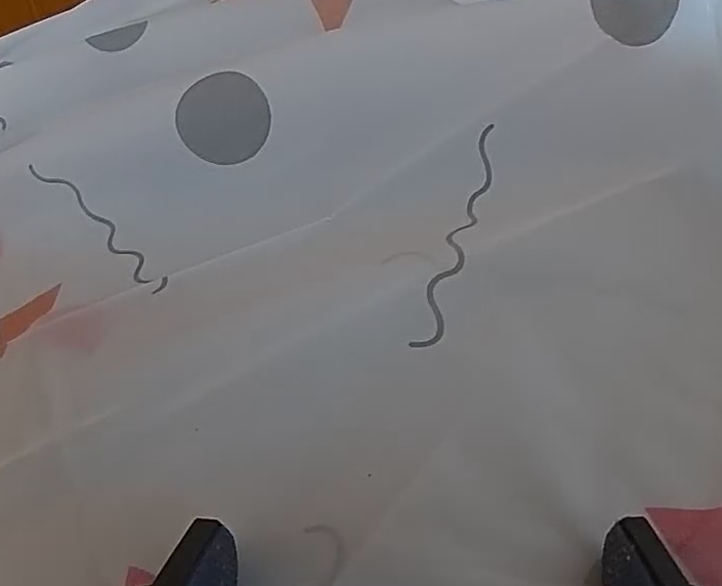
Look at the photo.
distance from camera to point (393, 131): 7.5 inches
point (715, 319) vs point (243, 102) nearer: Point (715, 319)
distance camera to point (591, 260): 6.6 inches
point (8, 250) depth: 8.1 inches
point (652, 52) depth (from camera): 6.9 inches
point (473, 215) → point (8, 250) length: 6.5 inches
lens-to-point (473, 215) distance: 7.2 inches
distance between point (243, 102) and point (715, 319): 6.0 inches
